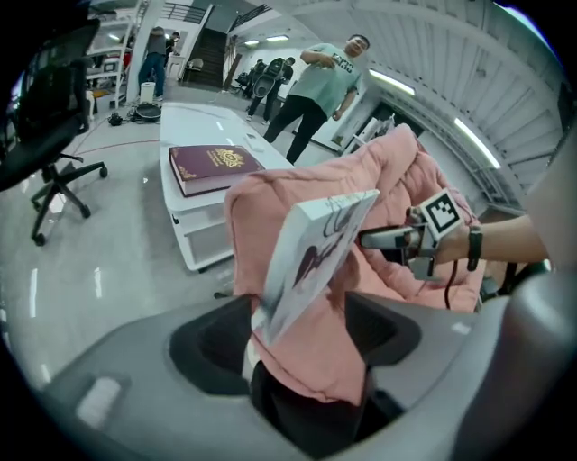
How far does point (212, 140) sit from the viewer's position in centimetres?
42.2

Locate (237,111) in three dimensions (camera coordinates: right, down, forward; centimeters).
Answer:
(-122.1, -259.5, 230.2)

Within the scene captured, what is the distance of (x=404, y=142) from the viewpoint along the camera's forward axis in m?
0.337

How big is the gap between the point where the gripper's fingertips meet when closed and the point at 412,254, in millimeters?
254

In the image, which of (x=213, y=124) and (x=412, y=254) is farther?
(x=213, y=124)

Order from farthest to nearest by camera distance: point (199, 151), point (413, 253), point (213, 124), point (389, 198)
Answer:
point (213, 124)
point (389, 198)
point (199, 151)
point (413, 253)

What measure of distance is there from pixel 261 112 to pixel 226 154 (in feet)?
12.525

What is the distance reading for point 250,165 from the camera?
1.112ft

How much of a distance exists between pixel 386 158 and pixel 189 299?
906 mm

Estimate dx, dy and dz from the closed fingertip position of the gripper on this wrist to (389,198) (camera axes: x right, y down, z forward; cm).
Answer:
(31.9, -15.9, 29.2)

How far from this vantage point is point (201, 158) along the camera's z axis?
269mm

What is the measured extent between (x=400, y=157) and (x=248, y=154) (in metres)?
0.482

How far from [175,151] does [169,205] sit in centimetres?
14.3

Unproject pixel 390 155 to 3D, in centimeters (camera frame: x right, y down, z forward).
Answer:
(29.1, -22.3, 32.8)

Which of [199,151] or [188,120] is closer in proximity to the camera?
[199,151]

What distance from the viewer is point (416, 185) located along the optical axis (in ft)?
1.237

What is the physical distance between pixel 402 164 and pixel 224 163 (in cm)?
53.6

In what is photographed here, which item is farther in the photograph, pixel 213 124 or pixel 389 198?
pixel 213 124

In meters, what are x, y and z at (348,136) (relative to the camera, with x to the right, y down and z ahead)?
(1.950, -3.311, 4.097)

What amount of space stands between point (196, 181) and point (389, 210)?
54.7 cm

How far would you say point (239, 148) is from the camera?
0.370 m

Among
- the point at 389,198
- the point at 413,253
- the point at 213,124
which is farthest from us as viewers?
the point at 213,124

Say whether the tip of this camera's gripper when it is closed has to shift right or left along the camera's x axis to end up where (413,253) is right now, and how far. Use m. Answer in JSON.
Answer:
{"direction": "right", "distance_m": 0.231}

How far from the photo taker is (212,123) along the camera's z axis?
50.9cm

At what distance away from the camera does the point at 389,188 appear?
1.256 ft

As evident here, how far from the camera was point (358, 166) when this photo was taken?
27.3 cm
